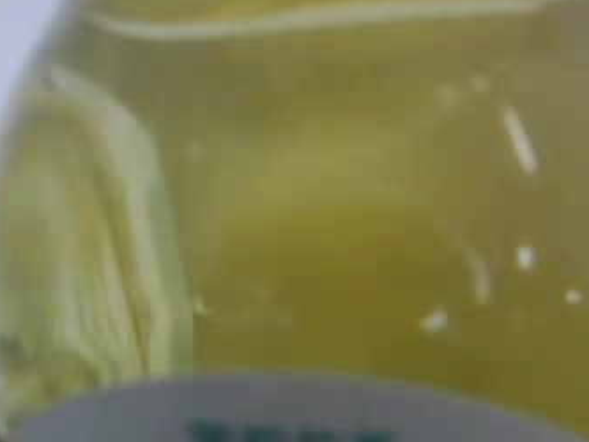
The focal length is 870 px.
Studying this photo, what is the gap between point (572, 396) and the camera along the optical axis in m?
0.098

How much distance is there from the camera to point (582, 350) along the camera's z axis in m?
0.103

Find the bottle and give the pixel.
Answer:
[349, 250]

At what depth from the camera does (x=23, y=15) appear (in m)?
0.542

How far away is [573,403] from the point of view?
0.319 feet
